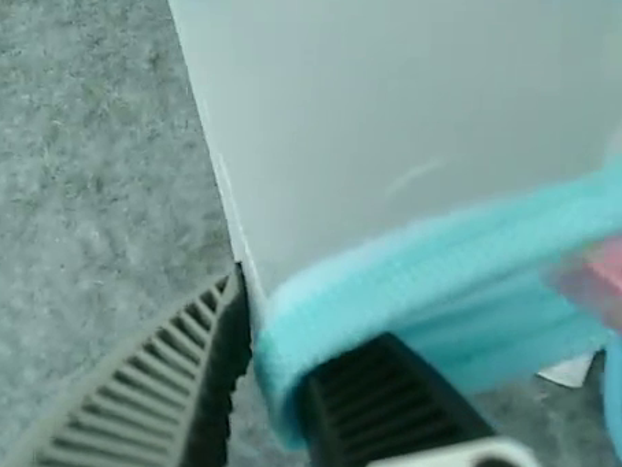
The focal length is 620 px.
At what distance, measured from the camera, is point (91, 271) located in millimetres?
175

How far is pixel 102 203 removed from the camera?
0.599 ft

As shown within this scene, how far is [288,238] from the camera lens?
0.495 feet

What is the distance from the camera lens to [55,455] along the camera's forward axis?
79 mm

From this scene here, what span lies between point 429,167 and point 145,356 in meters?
0.091

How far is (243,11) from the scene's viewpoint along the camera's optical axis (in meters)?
0.196

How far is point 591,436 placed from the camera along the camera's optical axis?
0.162 m

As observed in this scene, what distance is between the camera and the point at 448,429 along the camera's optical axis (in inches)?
3.30

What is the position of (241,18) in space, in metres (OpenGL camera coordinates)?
(-0.022, 0.068, -0.194)

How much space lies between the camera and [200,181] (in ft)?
0.603

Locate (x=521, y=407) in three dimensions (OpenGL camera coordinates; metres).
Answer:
(0.053, -0.044, -0.163)

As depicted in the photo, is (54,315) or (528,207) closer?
(528,207)

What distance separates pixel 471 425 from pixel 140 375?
1.87 inches

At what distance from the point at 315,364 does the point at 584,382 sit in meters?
0.097

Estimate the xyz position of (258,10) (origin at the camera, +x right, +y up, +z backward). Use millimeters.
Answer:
(-17, 71, -195)

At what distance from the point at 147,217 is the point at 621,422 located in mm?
136

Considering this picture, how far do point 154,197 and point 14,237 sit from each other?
0.040 m

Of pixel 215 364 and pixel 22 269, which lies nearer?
pixel 215 364

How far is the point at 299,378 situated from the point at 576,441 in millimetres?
97

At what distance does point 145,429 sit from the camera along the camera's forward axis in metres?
0.085
